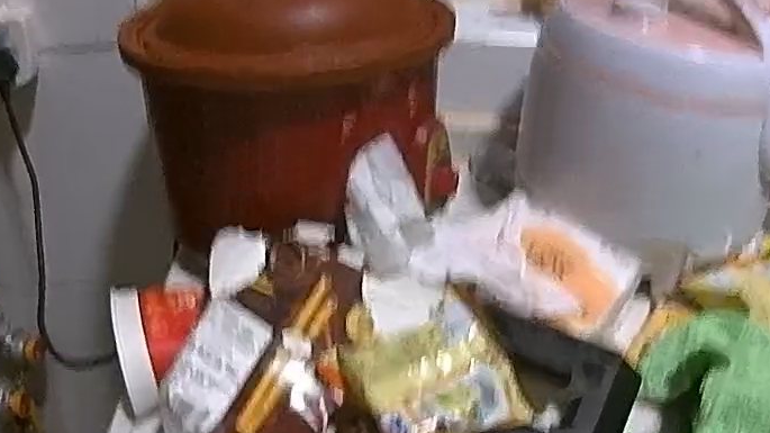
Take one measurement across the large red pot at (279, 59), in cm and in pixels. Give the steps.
Physical size ~ 20.3 cm
Opposite edges: (152, 125), (452, 30)
Size in pixels = sqrt((452 - 152)**2 + (125 - 30)**2) = 315 px
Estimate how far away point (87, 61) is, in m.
0.606
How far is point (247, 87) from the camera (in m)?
0.376
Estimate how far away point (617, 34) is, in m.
0.398
